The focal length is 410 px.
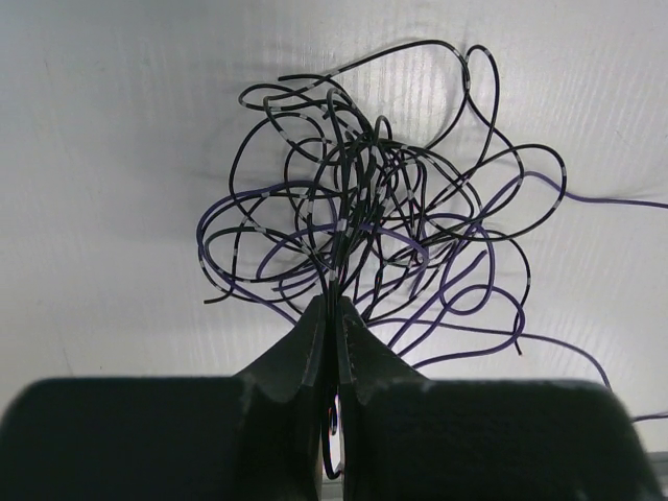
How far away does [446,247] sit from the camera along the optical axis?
0.617ft

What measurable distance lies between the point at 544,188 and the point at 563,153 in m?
0.016

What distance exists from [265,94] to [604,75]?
0.453ft

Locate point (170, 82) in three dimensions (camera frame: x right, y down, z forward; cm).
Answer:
(-5.7, -6.8, 15.1)

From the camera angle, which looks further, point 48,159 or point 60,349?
point 60,349

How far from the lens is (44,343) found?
0.654ft

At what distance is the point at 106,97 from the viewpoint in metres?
0.152

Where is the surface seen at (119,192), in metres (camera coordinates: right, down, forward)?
(-0.084, -0.030, 0.168)

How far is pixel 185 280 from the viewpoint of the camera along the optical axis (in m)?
0.189

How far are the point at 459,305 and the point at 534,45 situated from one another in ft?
0.389

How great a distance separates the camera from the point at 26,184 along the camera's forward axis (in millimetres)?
164

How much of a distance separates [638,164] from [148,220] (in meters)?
0.220

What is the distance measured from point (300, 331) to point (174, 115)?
0.341ft

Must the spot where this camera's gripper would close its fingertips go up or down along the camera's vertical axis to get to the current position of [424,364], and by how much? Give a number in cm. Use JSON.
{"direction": "down", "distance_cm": 3.8}

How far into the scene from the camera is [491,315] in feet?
0.691

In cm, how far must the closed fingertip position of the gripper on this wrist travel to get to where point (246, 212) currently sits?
5.6

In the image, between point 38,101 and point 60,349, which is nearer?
point 38,101

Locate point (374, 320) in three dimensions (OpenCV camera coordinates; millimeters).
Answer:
(26, 28, 205)

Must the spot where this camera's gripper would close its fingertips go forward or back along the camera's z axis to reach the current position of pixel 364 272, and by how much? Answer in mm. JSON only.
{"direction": "forward", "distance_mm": 42}

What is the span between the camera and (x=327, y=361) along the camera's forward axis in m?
0.087

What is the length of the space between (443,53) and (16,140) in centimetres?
16.7

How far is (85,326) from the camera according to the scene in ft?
0.644

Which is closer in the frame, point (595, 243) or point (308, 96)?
point (308, 96)

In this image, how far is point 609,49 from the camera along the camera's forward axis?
0.155 metres

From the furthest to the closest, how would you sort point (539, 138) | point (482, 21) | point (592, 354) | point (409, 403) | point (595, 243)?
point (592, 354)
point (595, 243)
point (539, 138)
point (482, 21)
point (409, 403)

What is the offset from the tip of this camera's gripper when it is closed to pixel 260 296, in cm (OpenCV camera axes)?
(-2.8, -0.2, 4.4)

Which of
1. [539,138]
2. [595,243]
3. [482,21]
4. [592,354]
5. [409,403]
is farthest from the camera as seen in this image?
[592,354]
